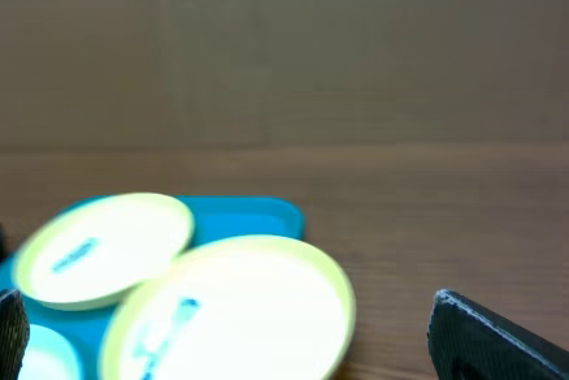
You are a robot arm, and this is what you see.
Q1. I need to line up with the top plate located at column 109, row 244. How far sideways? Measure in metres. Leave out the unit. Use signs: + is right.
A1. -0.129

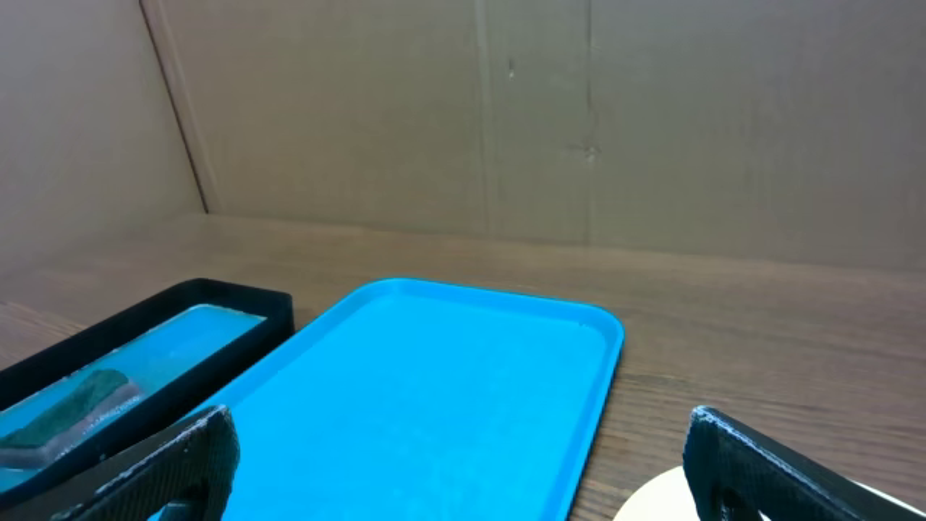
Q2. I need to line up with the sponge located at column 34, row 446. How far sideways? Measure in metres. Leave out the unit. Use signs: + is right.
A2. -0.320

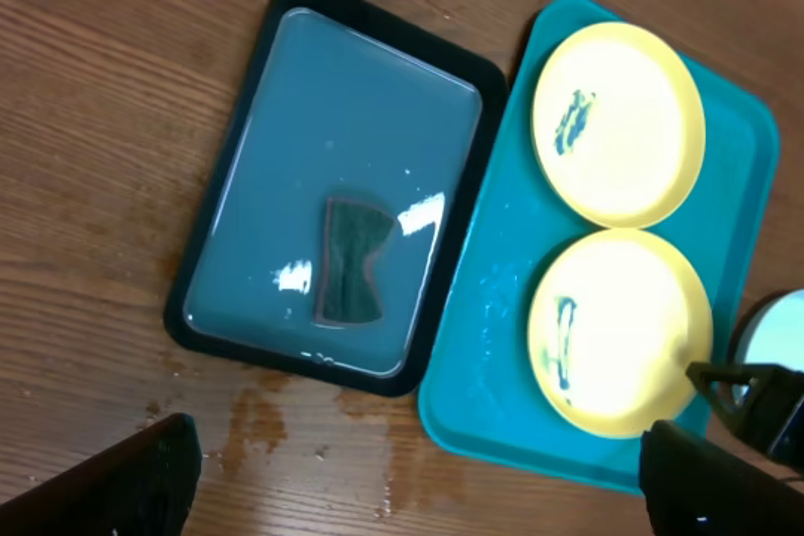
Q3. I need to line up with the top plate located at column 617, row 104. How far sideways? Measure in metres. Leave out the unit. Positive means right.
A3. 0.182

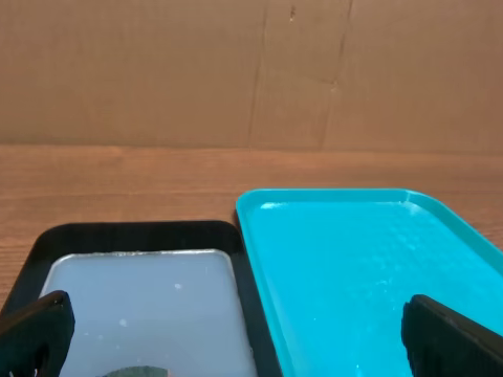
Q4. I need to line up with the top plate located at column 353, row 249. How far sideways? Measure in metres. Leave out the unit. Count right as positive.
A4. 0.133

